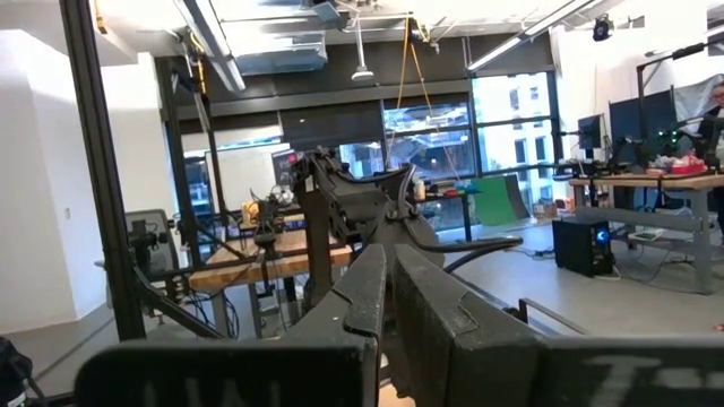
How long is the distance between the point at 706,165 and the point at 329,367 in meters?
3.80

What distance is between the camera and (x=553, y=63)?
16.542 feet

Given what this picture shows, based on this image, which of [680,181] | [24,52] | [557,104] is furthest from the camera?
[557,104]

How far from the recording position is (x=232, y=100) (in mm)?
4585

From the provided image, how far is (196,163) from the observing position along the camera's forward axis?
391.0 centimetres

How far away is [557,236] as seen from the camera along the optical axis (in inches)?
144.77

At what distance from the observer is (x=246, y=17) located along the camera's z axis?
3.21 m

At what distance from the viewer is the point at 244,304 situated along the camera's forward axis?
264.8 cm

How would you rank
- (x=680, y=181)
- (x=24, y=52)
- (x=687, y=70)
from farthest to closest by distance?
(x=687, y=70) > (x=24, y=52) > (x=680, y=181)

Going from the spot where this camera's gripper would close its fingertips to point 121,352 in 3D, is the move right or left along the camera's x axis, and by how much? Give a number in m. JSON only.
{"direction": "left", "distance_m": 0.034}

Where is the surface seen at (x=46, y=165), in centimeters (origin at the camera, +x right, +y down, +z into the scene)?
(-275.2, -32.3, 325.8)

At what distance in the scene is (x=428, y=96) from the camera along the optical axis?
16.198 ft

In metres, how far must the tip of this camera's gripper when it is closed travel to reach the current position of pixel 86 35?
0.80

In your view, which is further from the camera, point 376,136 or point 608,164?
point 376,136

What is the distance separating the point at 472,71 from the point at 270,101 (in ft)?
8.79

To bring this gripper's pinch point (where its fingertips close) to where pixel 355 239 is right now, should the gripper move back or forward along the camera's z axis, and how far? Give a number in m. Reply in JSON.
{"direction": "forward", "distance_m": 0.277}

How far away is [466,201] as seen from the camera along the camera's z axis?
4.79 metres

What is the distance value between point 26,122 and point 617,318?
491.0cm

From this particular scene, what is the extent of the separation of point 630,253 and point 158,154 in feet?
15.65

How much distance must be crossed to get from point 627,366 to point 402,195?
0.31 m

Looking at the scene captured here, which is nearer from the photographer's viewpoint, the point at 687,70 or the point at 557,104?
the point at 687,70

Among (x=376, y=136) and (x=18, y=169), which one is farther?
(x=376, y=136)

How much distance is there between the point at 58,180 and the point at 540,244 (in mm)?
4905

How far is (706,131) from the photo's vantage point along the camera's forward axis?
9.919 feet

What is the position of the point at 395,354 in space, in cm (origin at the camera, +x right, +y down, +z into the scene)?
(3.4, 14.3, 35.2)

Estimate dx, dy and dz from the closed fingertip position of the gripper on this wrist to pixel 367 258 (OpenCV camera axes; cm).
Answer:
(-0.9, -0.4, -1.5)

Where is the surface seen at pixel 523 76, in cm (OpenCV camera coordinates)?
(223.2, -171.9, 506.6)
